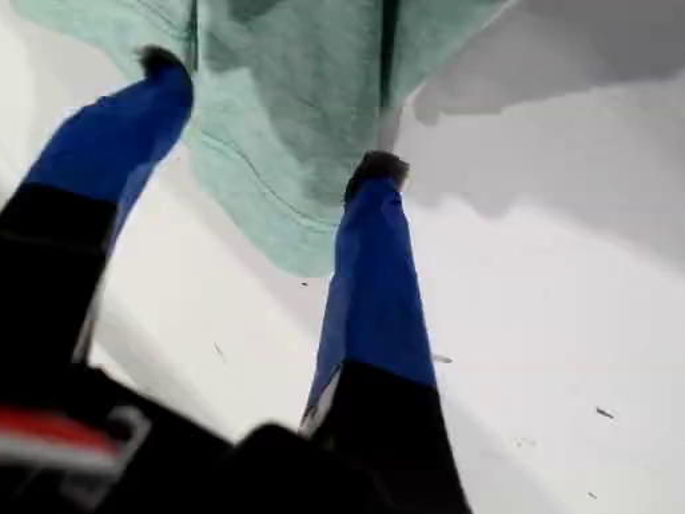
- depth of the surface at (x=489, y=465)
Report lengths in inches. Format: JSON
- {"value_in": 9.0}
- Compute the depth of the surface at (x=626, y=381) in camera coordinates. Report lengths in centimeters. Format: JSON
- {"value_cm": 16.7}
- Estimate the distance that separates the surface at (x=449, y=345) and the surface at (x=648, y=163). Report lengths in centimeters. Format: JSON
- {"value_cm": 9.2}
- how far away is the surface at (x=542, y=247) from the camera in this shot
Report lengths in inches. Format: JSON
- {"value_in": 6.3}
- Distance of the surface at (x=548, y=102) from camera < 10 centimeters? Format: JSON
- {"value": false}
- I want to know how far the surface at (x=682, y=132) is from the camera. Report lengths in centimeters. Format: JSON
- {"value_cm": 12.4}
